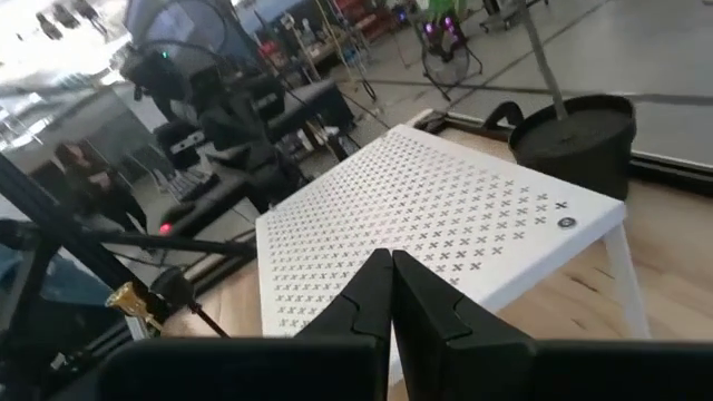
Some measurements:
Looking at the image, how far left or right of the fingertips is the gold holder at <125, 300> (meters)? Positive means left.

0.26

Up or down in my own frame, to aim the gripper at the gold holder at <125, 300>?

down

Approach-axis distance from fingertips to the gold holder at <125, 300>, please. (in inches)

9

